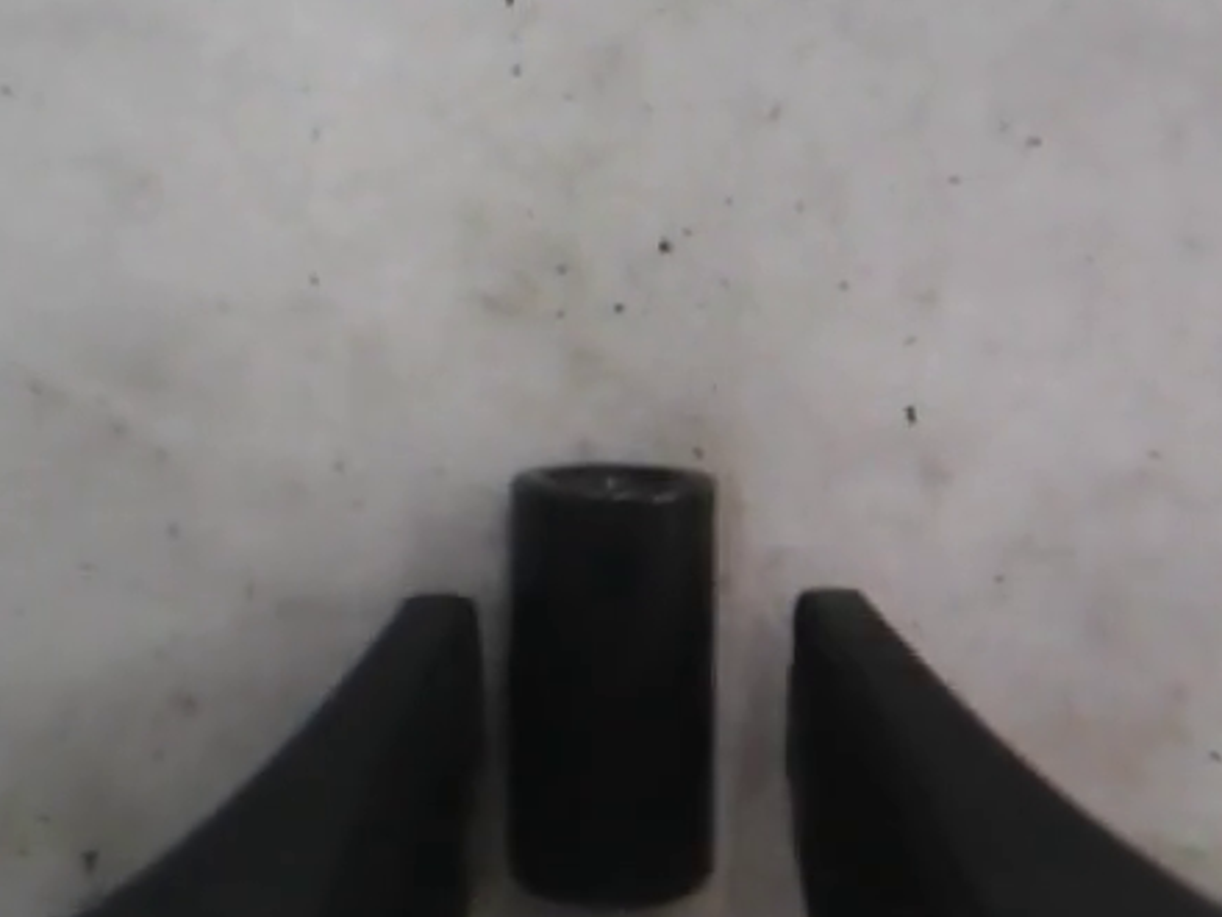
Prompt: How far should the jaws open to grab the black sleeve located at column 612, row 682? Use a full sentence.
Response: A grasp on the black sleeve located at column 612, row 682 requires a jaw opening of about 0.7 inches.

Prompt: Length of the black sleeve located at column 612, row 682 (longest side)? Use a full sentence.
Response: The length of the black sleeve located at column 612, row 682 is about 1.4 inches.

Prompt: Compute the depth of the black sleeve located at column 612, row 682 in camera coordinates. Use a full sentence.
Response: Relative to the camera, the black sleeve located at column 612, row 682 sits at a depth of 4.4 inches.

